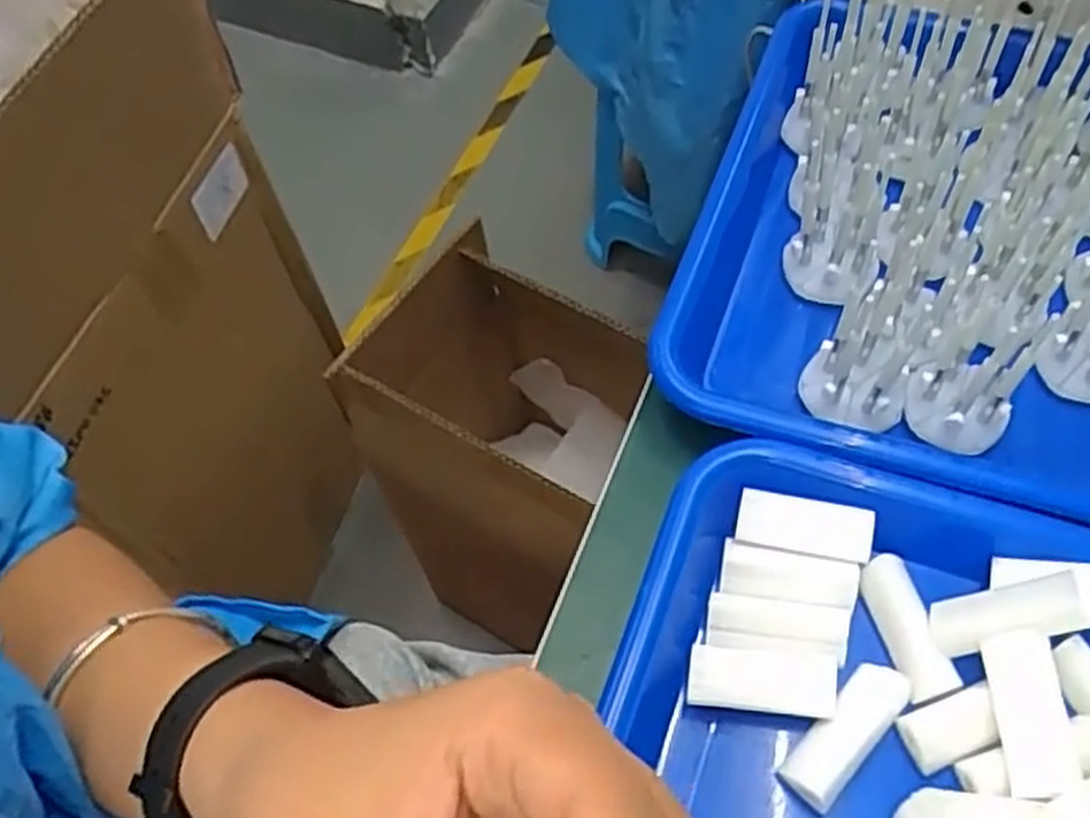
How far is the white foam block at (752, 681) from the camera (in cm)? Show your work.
Opposite edges: (688, 671), (837, 688)
Real size ≈ 4.7 cm
Size in pixels = √((837 - 688)² + (688 - 671)²) = 150 px
Focal length ≈ 920 px
Depth = focal length × real size / size in pixels = 920 × 4.7 / 150 = 28.8 cm
